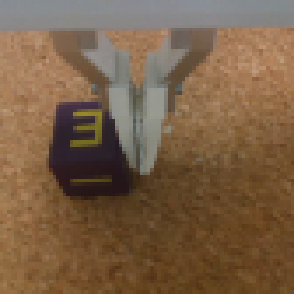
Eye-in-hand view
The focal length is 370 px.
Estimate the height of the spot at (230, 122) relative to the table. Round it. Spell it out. Zero centimetres.
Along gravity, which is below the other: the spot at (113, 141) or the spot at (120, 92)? The spot at (113, 141).
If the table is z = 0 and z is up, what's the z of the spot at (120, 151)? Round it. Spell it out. Four centimetres.
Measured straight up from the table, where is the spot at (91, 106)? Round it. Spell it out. Four centimetres.
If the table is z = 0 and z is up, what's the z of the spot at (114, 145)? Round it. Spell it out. Four centimetres.
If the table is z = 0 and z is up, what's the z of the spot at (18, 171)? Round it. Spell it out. Zero centimetres.
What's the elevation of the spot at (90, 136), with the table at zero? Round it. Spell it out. Four centimetres.
